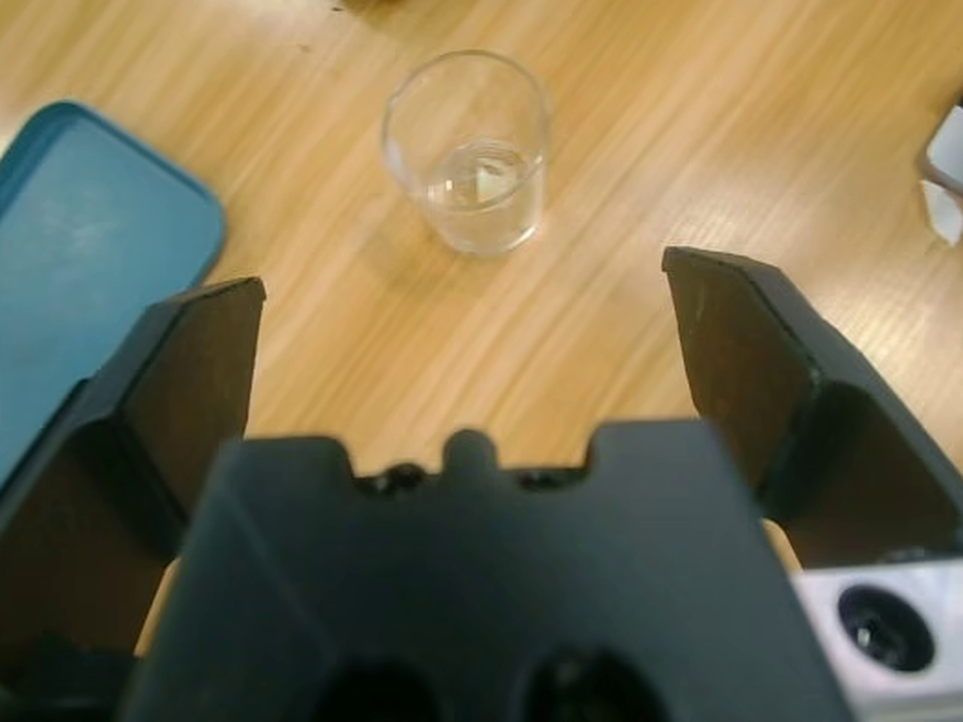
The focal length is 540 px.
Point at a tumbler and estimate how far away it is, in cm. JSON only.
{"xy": [467, 171], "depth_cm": 31.5}
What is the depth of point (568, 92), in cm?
31.2
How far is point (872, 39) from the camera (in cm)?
29.1
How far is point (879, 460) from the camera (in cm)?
6.9
